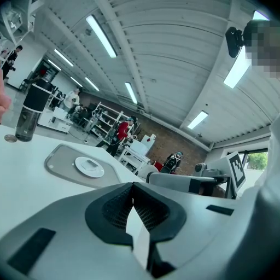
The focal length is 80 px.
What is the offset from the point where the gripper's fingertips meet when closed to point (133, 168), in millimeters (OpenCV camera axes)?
(-231, 1057, 2970)

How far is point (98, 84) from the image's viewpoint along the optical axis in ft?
13.768

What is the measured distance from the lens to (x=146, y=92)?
3.115m

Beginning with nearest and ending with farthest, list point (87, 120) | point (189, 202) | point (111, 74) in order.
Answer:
point (189, 202), point (111, 74), point (87, 120)

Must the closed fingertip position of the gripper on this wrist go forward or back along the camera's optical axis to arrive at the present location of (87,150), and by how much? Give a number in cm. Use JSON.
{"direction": "forward", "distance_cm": 41.2}

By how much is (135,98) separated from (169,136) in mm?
2480

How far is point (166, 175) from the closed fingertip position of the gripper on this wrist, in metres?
0.042

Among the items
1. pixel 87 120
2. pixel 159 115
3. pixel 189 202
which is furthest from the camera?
pixel 159 115

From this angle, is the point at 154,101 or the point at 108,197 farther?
the point at 154,101

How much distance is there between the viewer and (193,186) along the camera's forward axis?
102mm

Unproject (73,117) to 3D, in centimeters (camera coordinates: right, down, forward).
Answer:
(-359.4, -127.2, 366.2)

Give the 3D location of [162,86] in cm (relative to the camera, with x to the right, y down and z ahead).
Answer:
(75.6, -171.7, 238.2)

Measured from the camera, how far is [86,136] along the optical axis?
3.233m

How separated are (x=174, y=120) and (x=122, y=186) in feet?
14.141

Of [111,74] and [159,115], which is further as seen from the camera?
[159,115]

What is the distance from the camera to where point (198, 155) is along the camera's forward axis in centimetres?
372.2

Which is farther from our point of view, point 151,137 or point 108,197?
point 151,137

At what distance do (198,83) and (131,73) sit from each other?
190.6 cm

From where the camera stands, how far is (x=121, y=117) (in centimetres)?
445.1

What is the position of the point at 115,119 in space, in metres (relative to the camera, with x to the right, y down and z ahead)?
(-1.354, -1.133, 4.328)

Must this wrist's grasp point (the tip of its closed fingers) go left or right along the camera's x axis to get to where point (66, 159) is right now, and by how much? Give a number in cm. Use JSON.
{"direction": "left", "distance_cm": 32.5}

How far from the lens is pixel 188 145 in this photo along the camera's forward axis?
390.4 centimetres

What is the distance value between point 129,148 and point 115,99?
401.4cm

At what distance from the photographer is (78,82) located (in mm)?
3926

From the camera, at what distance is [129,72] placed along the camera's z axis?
7.762 feet

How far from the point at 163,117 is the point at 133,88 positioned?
2.115 m

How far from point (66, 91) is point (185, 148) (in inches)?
304.25
